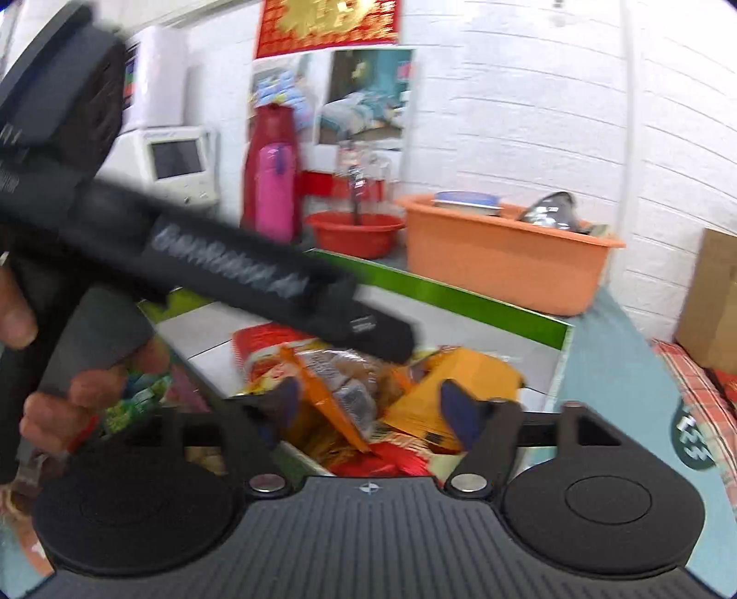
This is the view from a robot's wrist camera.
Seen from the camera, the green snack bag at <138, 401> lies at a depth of 0.177 m.
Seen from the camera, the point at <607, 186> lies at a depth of 0.510 m.
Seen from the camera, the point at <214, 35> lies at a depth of 0.661 m.
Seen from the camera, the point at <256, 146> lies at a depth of 0.602 m.
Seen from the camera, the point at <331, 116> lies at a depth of 0.637 m.
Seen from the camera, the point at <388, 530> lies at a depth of 0.045 m.
